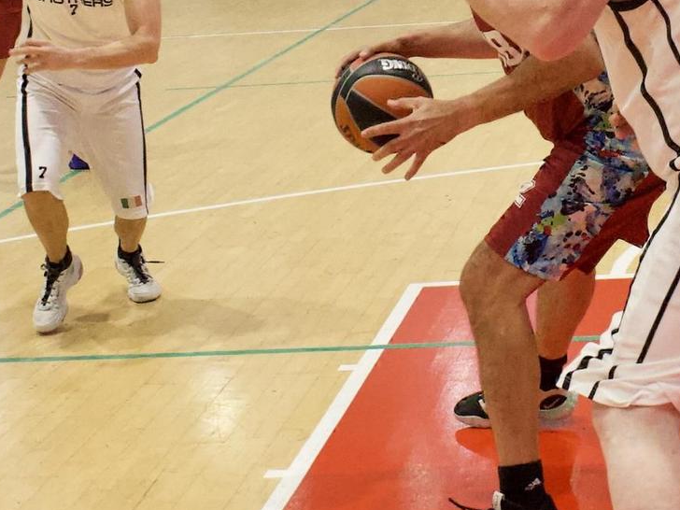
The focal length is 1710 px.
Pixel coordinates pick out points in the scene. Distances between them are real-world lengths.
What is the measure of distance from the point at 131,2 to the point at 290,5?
1000cm

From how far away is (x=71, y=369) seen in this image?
19.0 ft

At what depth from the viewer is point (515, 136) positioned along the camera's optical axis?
29.9 ft

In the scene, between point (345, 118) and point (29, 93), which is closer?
point (345, 118)

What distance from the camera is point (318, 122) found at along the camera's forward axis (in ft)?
33.0

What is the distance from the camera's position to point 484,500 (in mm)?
4421

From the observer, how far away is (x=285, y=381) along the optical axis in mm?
5471

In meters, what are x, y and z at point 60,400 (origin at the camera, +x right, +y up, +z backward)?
(-0.89, -0.46, -5.46)

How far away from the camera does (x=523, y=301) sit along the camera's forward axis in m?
4.15

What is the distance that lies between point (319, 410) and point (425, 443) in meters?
0.48

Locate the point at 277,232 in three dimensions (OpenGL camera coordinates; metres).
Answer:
(-0.27, 0.10, -7.48)

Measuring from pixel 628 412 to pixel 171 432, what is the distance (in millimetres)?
2107

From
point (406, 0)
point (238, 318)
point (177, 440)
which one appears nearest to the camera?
point (177, 440)

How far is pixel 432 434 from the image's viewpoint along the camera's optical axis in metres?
4.88

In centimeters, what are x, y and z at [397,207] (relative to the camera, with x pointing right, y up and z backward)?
(26, 21, -774)

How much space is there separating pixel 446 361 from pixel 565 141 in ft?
4.62

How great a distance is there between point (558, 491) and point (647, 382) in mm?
1280

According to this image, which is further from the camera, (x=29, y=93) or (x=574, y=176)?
(x=29, y=93)

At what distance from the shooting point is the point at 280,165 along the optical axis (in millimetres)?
8910

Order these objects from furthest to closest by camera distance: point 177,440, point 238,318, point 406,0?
point 406,0
point 238,318
point 177,440

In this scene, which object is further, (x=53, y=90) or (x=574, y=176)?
(x=53, y=90)

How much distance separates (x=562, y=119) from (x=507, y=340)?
23.6 inches

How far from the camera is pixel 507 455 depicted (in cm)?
410
